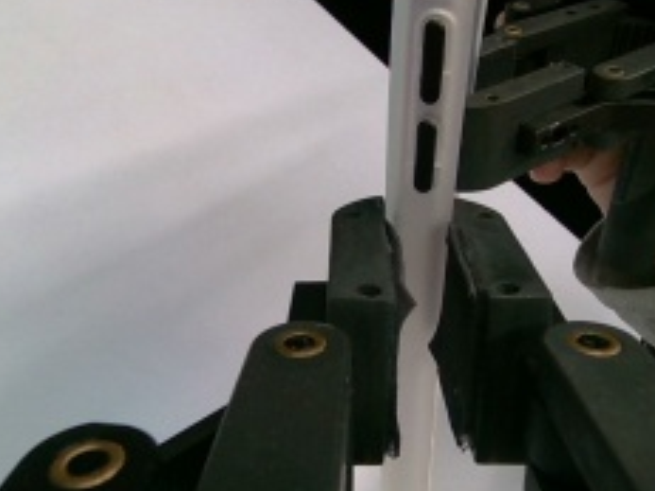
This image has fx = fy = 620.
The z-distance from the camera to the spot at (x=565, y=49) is 19cm.
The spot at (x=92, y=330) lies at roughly 26cm from the camera.
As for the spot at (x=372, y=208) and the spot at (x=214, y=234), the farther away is the spot at (x=214, y=234).
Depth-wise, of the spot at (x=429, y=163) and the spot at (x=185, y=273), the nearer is the spot at (x=429, y=163).
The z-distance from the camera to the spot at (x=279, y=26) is 51cm.
